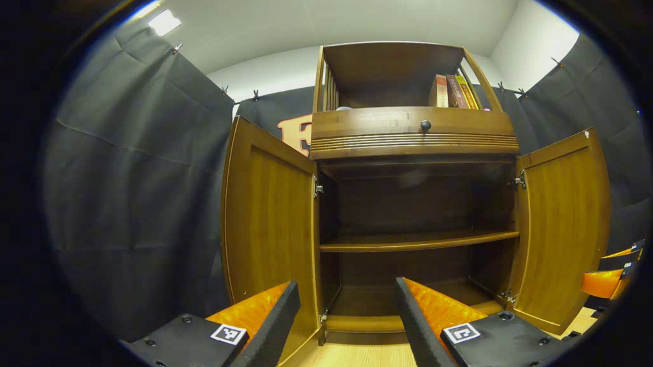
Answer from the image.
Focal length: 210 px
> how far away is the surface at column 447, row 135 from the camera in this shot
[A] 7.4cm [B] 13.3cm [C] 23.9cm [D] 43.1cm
D
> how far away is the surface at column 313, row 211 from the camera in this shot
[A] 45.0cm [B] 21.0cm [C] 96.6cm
A
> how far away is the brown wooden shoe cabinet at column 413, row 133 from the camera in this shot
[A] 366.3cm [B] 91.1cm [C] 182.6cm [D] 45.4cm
D
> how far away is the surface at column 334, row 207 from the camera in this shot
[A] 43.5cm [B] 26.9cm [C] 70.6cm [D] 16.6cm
C
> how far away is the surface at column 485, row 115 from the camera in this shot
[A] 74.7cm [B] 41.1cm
B
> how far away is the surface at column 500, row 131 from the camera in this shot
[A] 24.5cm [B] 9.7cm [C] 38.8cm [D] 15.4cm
C
